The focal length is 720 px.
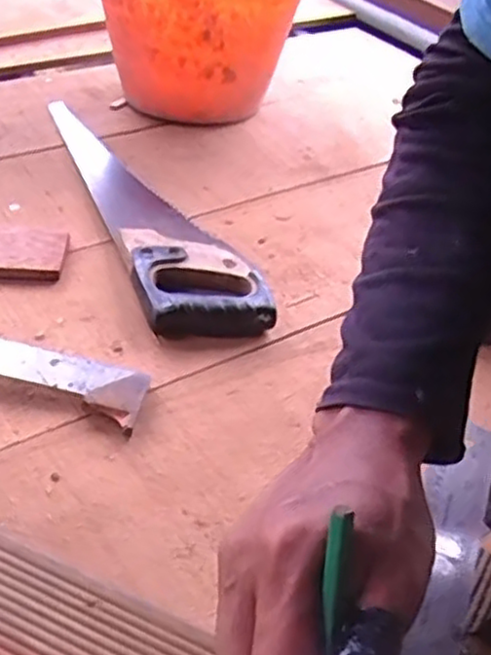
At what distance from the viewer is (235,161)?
2.847 feet

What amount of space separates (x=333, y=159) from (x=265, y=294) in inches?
13.06

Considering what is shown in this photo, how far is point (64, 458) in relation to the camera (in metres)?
0.51

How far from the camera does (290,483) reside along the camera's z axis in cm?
30.3

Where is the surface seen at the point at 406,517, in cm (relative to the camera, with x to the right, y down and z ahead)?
(6.3, 7.4, 28.2)

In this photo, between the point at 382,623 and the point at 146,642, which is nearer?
the point at 382,623

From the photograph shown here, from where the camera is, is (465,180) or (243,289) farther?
(243,289)

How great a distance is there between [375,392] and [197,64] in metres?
0.64

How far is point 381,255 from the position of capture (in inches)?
14.86

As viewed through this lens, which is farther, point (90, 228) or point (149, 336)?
point (90, 228)

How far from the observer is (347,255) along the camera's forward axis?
2.411 ft

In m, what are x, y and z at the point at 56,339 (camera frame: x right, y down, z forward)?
(-0.157, 0.010, 0.595)

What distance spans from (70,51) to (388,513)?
987 mm

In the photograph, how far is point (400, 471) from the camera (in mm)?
299

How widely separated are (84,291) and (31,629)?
1.182 feet

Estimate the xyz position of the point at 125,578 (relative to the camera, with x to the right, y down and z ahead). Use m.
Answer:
(-0.074, 0.154, 0.437)

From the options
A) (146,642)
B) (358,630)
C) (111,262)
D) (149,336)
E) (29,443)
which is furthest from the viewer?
(111,262)

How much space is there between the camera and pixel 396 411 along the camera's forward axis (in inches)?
12.71

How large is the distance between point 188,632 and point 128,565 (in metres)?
0.12

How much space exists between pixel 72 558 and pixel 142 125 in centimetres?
61.5

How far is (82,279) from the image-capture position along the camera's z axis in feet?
2.15

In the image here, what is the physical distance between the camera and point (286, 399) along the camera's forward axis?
0.57m

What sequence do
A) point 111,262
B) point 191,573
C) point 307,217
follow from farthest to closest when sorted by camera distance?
1. point 307,217
2. point 111,262
3. point 191,573
